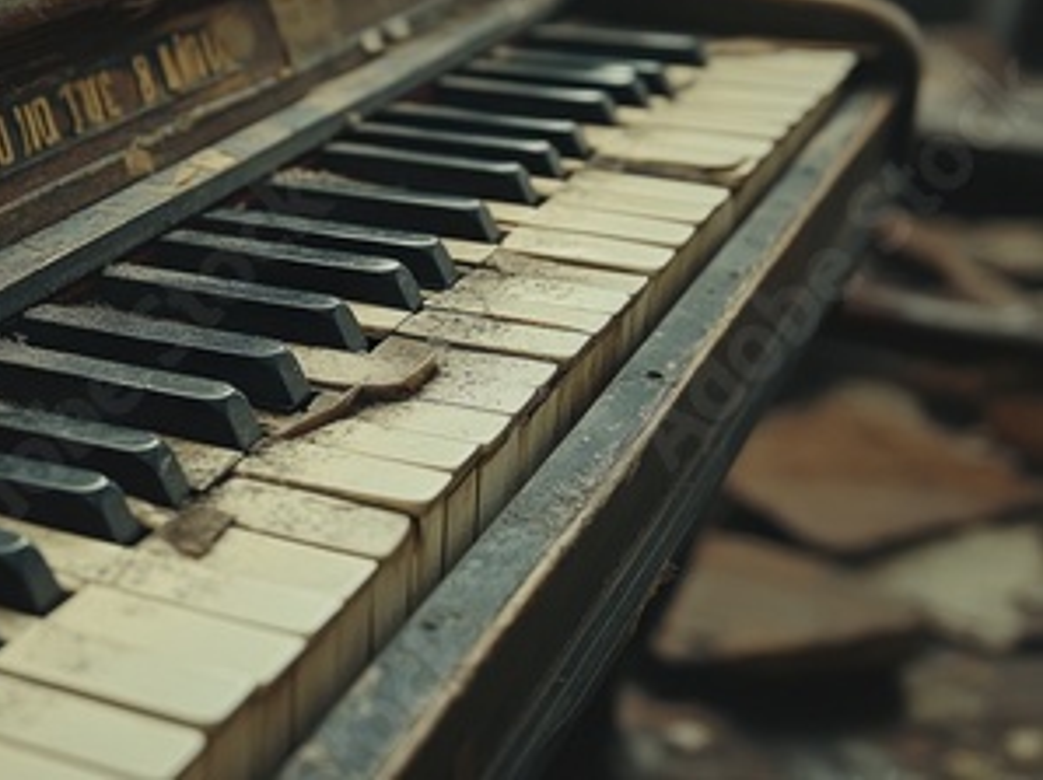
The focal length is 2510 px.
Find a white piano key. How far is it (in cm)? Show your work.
Position in the image: (369, 491)
Opposite edges: (267, 445), (470, 512)
Apparent size = √((470 - 267)² + (512 - 445)²) = 214 px
Physical size ≈ 5.5 cm
Depth = focal length × physical size / apparent size = 2510 × 5.5 / 214 = 64.5 cm
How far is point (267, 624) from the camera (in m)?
0.590
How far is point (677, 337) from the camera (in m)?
0.766
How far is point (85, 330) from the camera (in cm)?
70.7
